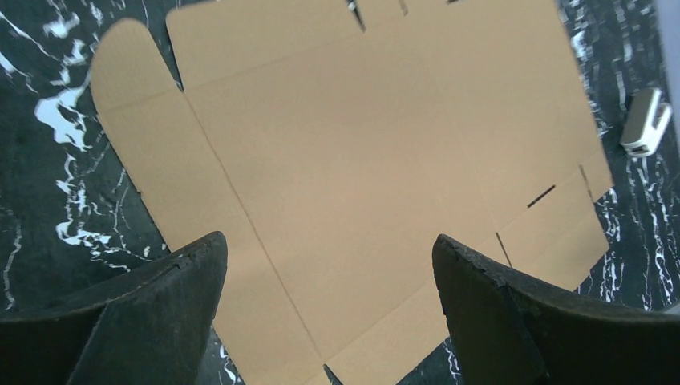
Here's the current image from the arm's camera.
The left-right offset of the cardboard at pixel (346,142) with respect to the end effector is 1.3 centimeters right.
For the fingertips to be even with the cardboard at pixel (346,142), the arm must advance 15.9 centimeters.
